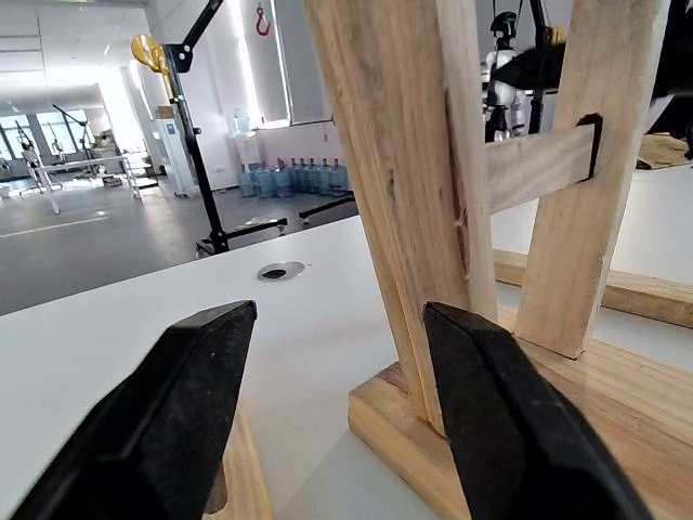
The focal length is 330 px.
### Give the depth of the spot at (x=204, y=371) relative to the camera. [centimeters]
Maybe 6.8 centimeters.

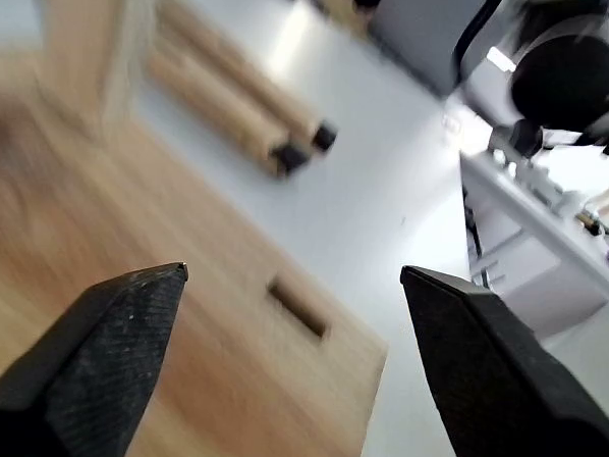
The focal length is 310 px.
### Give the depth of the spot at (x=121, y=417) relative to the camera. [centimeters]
Maybe 6.3 centimeters.

